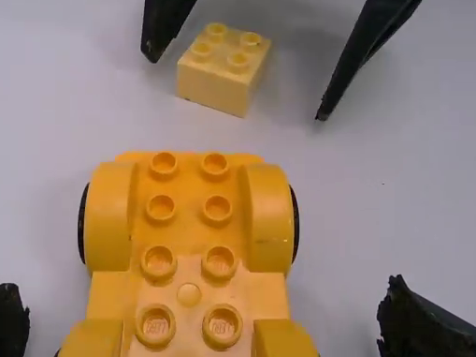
Where does the glossy yellow block @ [188, 232] sit laterally compared with the fingertips? Answer: 3 millimeters left
How deep is the glossy yellow block @ [188, 232] relative to the fingertips, in the gripper's pointing direction? Answer: 17 millimeters
